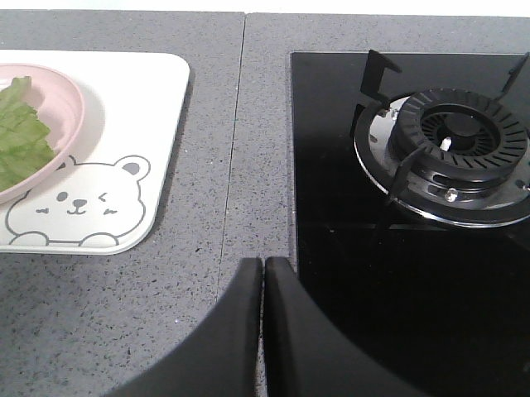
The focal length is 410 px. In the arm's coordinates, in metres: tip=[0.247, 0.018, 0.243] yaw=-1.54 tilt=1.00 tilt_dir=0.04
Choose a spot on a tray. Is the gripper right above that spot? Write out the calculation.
Tray: at (158, 132)
Going straight down, the gripper lands at: (261, 393)
Offset right in the picture ≈ -0.105 m
Offset up in the picture ≈ 0.241 m
Picture right, in the arm's axes = (cos(yaw), sin(yaw)) = (cos(-1.54), sin(-1.54)) = (0.031, -1.000)
Picture up, in the arm's axes = (-sin(yaw), cos(yaw)) = (1.000, 0.031)
Move = offset right × picture right + offset up × picture up = -0.105 × (0.031, -1.000) + 0.241 × (1.000, 0.031) = (0.238, 0.112) m
Goal = tip + move = (0.247, 0.018) + (0.238, 0.112) = (0.485, 0.130) m
Length of the move = √(0.238² + 0.112²) = 0.263 m
Lined up (within 0.02 m)? 0.263 ≥ 0.02, so no
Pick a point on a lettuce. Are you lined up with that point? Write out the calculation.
Lettuce: at (21, 132)
Going straight down, the gripper lands at: (261, 393)
Offset right in the picture ≈ -0.221 m
Offset up in the picture ≈ 0.217 m
Picture right, in the arm's axes = (cos(yaw), sin(yaw)) = (cos(-1.54), sin(-1.54)) = (0.031, -1.000)
Picture up, in the arm's axes = (-sin(yaw), cos(yaw)) = (1.000, 0.031)
Move = offset right × picture right + offset up × picture up = -0.221 × (0.031, -1.000) + 0.217 × (1.000, 0.031) = (0.210, 0.228) m
Goal = tip + move = (0.247, 0.018) + (0.210, 0.228) = (0.457, 0.246) m
Length of the move = √(0.210² + 0.228²) = 0.310 m
Lined up (within 0.02 m)? 0.310 ≥ 0.02, so no
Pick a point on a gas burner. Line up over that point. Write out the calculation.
Gas burner: at (451, 141)
Going straight down, the gripper lands at: (261, 393)
Offset right in the picture ≈ 0.165 m
Offset up in the picture ≈ 0.198 m
Picture right, in the arm's axes = (cos(yaw), sin(yaw)) = (cos(-1.54), sin(-1.54)) = (0.031, -1.000)
Picture up, in the arm's axes = (-sin(yaw), cos(yaw)) = (1.000, 0.031)
Move = offset right × picture right + offset up × picture up = 0.165 × (0.031, -1.000) + 0.198 × (1.000, 0.031) = (0.203, -0.159) m
Goal = tip + move = (0.247, 0.018) + (0.203, -0.159) = (0.450, -0.141) m
Length of the move = √(0.203² + (-0.159)²) = 0.258 m
Lined up already (within 0.02 m)? 0.258 ≥ 0.02, so no
